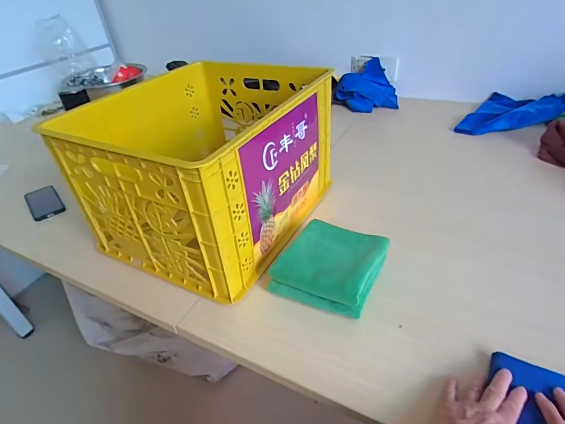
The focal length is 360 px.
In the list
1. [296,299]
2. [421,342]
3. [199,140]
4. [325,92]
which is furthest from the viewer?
[199,140]

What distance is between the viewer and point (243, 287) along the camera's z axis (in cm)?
66.2

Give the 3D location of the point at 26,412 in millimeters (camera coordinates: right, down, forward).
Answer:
(-1294, 1016, 1805)

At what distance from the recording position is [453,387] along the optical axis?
0.479 m

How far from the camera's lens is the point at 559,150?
3.308 feet

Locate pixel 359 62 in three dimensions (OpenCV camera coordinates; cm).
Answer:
(33.9, -66.3, 158.5)

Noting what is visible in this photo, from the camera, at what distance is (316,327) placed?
0.590m

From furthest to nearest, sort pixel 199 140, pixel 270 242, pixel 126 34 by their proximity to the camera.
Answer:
pixel 126 34 > pixel 199 140 > pixel 270 242

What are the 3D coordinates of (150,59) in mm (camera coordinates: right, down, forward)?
(-940, -1084, 2546)

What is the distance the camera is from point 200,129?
3.484ft

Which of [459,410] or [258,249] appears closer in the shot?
[459,410]

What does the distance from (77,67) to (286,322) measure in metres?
1.730

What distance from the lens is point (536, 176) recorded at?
3.059 feet

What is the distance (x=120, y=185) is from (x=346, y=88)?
3.793 ft

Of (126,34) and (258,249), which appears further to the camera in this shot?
(126,34)

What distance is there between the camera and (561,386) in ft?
1.519

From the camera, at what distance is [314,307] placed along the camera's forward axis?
0.610 meters

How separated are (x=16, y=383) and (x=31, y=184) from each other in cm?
100.8

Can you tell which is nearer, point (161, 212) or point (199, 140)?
point (161, 212)

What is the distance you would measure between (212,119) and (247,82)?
0.182 metres

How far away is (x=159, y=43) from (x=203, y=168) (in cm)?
243.0

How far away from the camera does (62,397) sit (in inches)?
74.15

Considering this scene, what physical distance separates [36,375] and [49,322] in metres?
0.262
